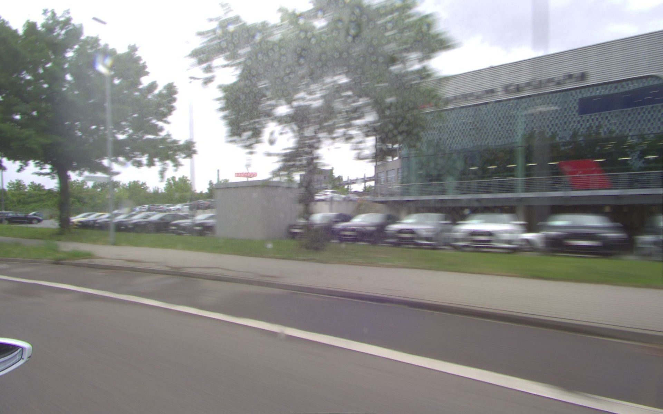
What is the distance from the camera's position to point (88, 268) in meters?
10.2

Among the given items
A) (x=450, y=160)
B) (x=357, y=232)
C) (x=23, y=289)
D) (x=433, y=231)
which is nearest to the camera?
(x=23, y=289)

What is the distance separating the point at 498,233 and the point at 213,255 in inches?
368

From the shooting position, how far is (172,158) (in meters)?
22.9

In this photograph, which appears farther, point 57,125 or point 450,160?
point 450,160

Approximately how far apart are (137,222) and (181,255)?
551 inches

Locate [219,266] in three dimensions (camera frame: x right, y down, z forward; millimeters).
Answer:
(-3124, 1425, 9429)

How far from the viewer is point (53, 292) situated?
22.3 feet

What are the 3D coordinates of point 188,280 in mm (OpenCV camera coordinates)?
(-3427, 1540, 8097)

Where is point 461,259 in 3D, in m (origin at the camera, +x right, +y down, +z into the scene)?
(3.24, 1.11, 8.48)

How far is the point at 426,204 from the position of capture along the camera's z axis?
28.0 m

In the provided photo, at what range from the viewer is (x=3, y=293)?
6.84 meters

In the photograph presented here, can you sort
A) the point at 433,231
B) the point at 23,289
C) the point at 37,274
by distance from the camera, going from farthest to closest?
the point at 433,231, the point at 37,274, the point at 23,289

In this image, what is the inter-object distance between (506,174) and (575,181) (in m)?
17.2

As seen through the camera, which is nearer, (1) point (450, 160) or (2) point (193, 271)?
(2) point (193, 271)

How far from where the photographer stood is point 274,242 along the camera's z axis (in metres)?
13.6

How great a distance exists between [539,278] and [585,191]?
18.2m

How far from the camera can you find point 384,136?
9.61 metres

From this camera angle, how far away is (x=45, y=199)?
77.9 metres

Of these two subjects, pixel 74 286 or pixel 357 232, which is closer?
pixel 74 286

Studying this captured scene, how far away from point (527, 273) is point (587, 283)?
1.01 meters

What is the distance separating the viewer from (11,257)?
40.7ft

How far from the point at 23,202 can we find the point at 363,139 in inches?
3733
